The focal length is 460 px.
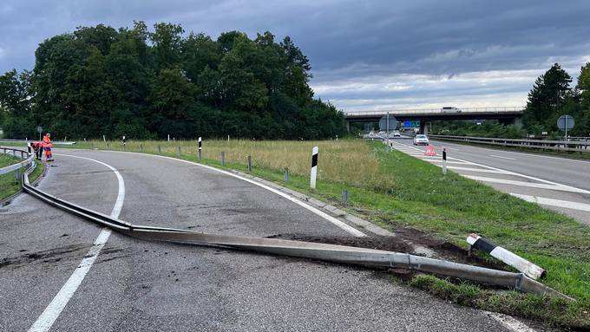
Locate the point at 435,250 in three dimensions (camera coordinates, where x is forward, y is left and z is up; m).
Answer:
(5.43, -1.67, -1.01)

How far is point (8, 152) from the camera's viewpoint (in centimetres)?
3438

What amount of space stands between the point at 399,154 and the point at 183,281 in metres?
27.0

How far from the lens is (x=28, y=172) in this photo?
16891 mm

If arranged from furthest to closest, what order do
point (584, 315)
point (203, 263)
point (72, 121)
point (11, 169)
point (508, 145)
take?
point (72, 121), point (508, 145), point (11, 169), point (203, 263), point (584, 315)

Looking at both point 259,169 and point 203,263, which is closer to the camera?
point 203,263

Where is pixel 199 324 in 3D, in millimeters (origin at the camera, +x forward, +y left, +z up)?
(3697, 772, -1278)

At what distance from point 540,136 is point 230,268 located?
153 feet

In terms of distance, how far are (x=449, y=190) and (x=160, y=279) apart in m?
9.32

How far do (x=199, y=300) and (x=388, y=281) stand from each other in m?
1.85

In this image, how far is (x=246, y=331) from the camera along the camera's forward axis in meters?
3.55

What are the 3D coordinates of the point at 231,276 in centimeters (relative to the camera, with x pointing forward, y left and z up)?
(486, 67, -118)

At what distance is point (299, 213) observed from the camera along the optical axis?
824 cm

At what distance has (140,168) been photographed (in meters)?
18.4

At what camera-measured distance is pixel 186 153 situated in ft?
96.2

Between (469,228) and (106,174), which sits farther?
(106,174)

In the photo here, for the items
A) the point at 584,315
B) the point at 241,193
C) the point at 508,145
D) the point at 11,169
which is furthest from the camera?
the point at 508,145

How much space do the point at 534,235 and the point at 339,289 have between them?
12.7ft

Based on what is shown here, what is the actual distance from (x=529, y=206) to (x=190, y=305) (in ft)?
26.1

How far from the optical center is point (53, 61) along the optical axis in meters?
71.1

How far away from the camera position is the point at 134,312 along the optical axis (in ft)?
13.0

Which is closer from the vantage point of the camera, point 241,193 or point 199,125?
point 241,193

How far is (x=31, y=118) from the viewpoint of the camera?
73.1m
